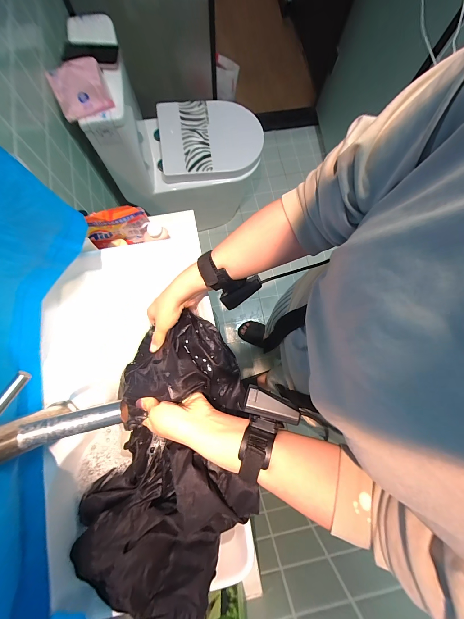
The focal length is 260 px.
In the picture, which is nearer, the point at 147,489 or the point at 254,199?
the point at 147,489

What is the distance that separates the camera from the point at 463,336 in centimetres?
15.4

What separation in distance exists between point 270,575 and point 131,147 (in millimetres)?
1200

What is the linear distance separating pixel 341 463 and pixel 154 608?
306mm

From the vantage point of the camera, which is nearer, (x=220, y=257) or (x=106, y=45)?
(x=220, y=257)

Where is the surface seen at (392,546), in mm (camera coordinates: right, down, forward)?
(129, 191, 208)

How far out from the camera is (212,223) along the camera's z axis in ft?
4.616

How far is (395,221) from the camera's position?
189mm

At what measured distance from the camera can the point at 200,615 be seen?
0.324m

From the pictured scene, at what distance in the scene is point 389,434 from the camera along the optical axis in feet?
0.587

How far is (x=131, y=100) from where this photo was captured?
99.7 centimetres

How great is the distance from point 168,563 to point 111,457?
0.570 feet

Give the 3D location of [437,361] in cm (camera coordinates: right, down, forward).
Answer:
(13.0, 3.3, 16.3)

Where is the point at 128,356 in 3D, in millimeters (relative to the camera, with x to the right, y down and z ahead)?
(-237, 108, 591)

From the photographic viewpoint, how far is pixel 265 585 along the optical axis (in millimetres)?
498

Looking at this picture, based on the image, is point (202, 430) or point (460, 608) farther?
point (202, 430)

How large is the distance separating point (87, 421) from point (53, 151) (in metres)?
0.690

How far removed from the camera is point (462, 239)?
149 millimetres

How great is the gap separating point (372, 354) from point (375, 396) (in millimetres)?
30

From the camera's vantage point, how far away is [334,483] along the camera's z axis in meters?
0.257

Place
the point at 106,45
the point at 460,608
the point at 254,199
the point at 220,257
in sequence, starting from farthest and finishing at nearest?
1. the point at 254,199
2. the point at 106,45
3. the point at 220,257
4. the point at 460,608

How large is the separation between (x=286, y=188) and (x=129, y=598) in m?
1.657

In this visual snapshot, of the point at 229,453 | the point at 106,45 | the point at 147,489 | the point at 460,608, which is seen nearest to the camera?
the point at 460,608
